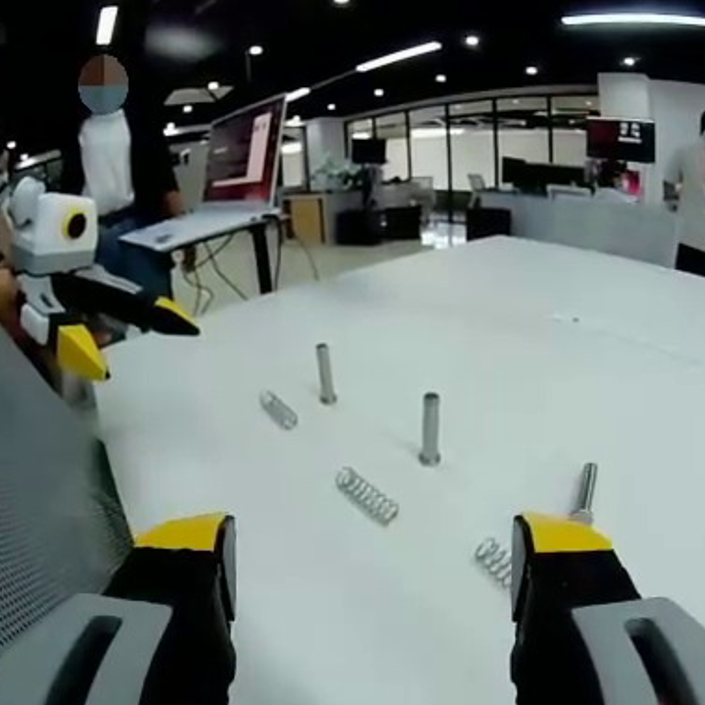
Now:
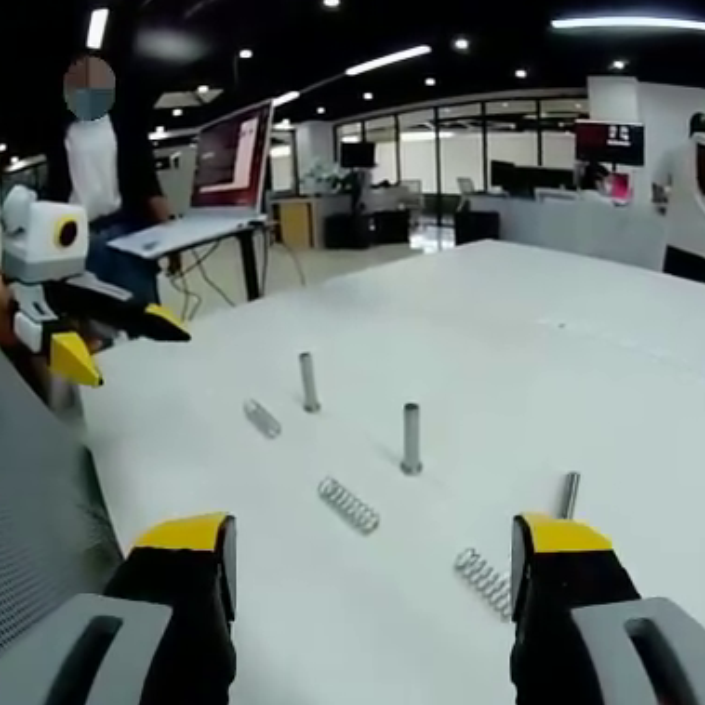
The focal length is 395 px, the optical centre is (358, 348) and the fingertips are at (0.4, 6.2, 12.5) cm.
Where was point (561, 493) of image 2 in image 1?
[579, 482]
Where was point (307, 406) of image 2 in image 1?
[324, 398]
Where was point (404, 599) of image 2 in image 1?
[422, 591]
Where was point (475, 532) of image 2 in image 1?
[493, 523]
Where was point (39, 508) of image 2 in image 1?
[51, 500]
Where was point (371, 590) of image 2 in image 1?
[388, 581]
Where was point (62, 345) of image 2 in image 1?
[69, 337]
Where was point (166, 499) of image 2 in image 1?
[177, 494]
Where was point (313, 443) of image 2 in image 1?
[330, 434]
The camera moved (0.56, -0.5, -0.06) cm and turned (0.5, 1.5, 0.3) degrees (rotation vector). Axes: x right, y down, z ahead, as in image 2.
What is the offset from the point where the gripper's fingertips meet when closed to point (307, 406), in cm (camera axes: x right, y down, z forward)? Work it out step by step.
In image 1: (324, 398)
Lens distortion: small
With the camera's turn undone = (324, 398) rotated by (-0.5, -1.5, -0.3) degrees = (314, 402)
Parallax in x = 314 - 307 = 7 px, too small to triangulate
Depth by eye ≈ 38.2 cm
Right of the camera = (x - centre x) × depth / focal length = (307 - 358) × 38.2 / 395 = -4.9 cm
Down from the camera = (y - centre y) × depth / focal length = (406 - 348) × 38.2 / 395 = 5.6 cm
Offset = (right, down, depth) - fingertips = (-4.9, 5.6, 38.2) - (0.4, 6.2, 12.5) = (-5.3, -0.6, 25.7) cm
Between the fingers? no
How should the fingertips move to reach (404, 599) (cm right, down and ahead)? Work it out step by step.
In image 1: (422, 591)
Lens distortion: too large to triangulate
Depth by eye ≈ 19.2 cm
Right of the camera ≈ 2.6 cm
Down from the camera ≈ 14.5 cm
Offset = (right, down, depth) - fingertips = (2.6, 14.5, 19.2) - (0.4, 6.2, 12.5) = (2.2, 8.3, 6.7) cm
Between the fingers? no
